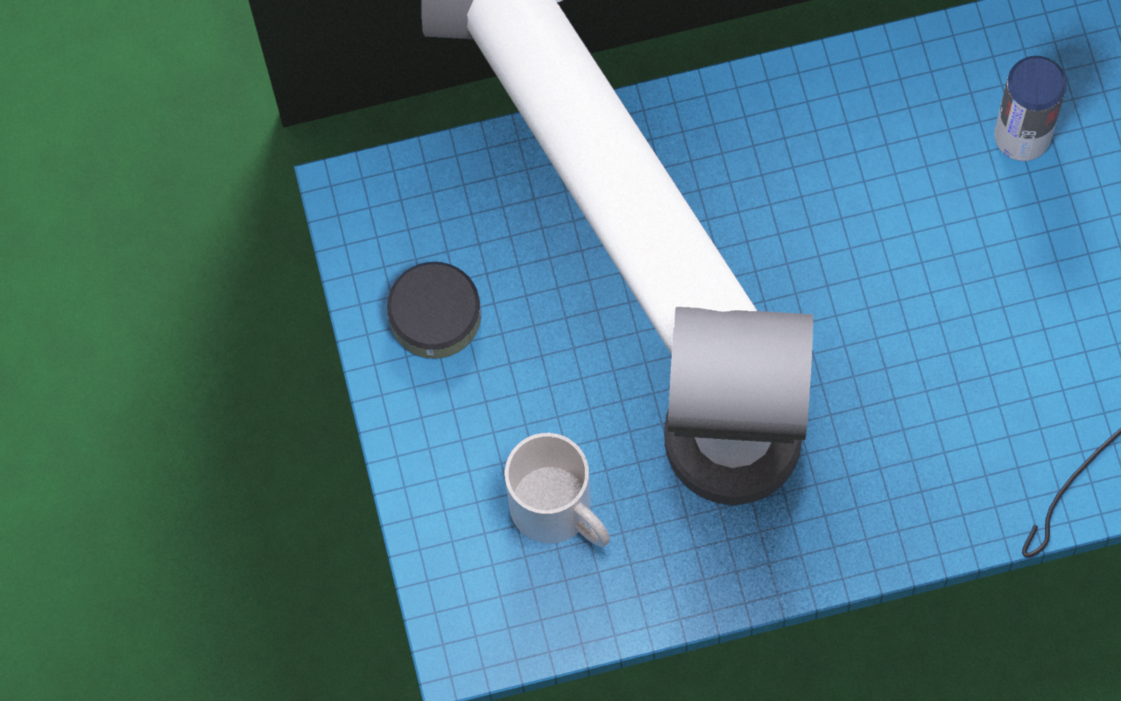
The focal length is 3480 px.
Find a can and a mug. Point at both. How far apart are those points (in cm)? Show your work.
Can: pixel (1030, 108), depth ≈ 311.6 cm
Mug: pixel (552, 491), depth ≈ 314.9 cm
Gap across the image ≈ 54.9 cm
Depth gap = 314.9 - 311.6 = 3.3 cm
Total distance = √(gap across the image² + depth gap²) = √(54.9² + 3.3²) = 55.0 cm
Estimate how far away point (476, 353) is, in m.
3.196
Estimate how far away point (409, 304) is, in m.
3.175
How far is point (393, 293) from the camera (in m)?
3.179
